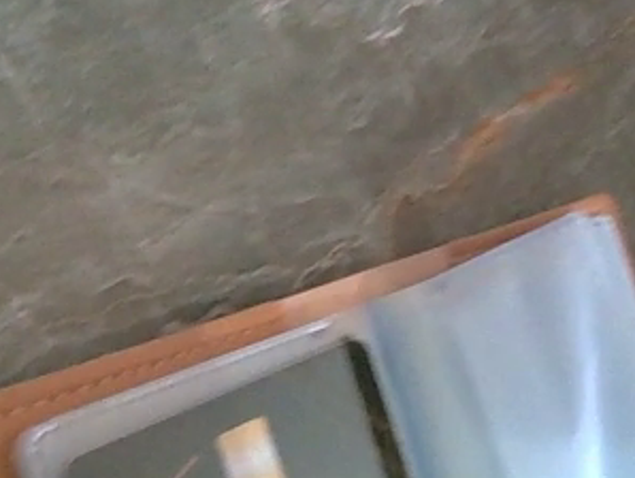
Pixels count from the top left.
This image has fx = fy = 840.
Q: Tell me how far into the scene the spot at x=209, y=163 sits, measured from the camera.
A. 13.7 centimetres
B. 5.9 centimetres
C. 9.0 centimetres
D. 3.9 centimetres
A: A.
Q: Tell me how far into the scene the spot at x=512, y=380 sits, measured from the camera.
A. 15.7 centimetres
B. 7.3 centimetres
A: A.
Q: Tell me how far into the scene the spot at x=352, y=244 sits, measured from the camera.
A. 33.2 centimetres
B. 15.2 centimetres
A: B.
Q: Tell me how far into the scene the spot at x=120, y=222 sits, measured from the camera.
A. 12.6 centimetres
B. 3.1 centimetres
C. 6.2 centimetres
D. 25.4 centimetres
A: A.
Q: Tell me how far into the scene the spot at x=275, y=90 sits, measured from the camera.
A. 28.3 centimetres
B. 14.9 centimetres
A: B.
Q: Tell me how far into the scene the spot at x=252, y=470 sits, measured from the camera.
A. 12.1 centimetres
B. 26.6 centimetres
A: A.
